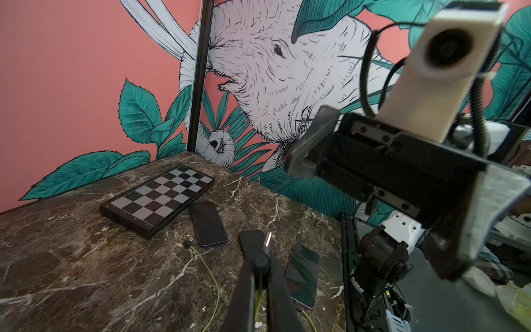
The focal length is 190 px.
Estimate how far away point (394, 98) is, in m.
0.149
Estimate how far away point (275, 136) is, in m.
0.763
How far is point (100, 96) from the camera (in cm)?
51.2
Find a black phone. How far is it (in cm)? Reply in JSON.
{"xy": [211, 233], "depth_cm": 47.3}
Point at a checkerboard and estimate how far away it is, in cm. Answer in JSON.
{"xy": [146, 206], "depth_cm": 46.2}
